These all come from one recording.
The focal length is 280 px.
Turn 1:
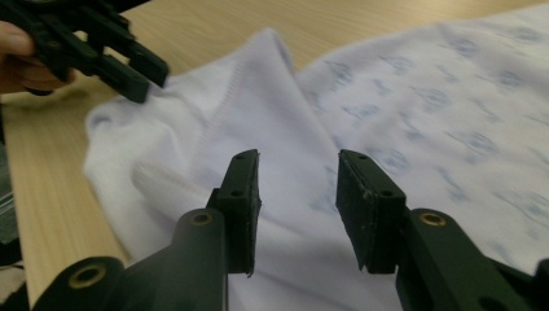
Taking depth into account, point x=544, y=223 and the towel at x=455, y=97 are 11.1 centimeters apart.
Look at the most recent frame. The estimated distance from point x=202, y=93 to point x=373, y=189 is 24.0 centimeters.
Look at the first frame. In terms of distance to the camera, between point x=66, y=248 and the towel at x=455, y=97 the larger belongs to the towel at x=455, y=97.
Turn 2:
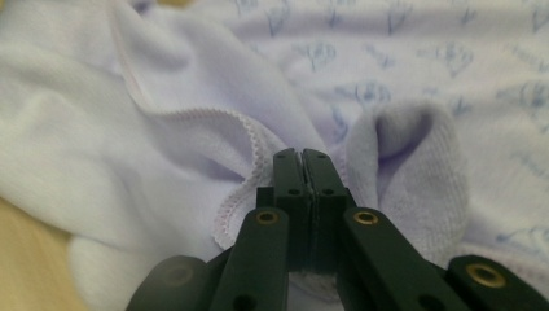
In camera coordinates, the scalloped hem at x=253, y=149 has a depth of 13.2 centimeters.
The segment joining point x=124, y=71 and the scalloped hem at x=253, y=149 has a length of 13.8 centimeters.
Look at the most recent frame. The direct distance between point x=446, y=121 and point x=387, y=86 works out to 8.0 centimeters.
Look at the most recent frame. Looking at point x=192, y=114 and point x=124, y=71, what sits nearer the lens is point x=192, y=114.
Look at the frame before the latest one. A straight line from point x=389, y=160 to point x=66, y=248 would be 23.3 centimeters long.
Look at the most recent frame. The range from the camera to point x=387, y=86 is 18.1 centimeters.
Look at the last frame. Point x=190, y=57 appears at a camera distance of 20.3 centimeters.
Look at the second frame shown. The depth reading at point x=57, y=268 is 13.0 centimeters.
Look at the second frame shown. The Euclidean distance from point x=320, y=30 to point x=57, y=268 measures 21.3 centimeters.
